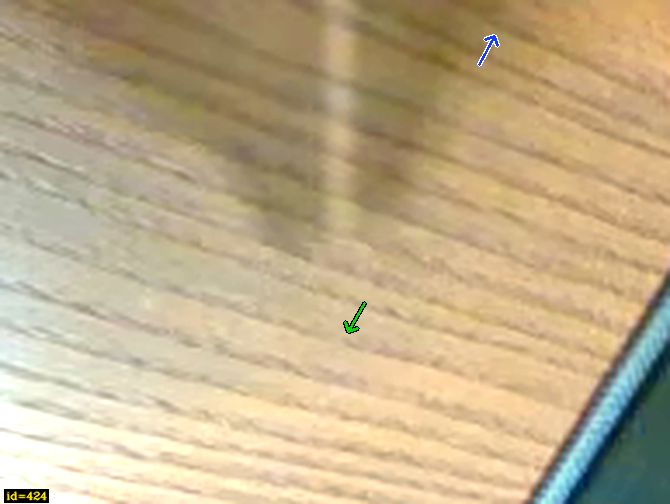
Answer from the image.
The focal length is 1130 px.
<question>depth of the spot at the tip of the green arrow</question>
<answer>Approximately 12.4 cm.</answer>
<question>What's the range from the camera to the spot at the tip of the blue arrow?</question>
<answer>Around 11.1 cm.</answer>
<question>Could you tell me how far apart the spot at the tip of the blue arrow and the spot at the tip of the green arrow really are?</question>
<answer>Looks like 3.6 cm.</answer>
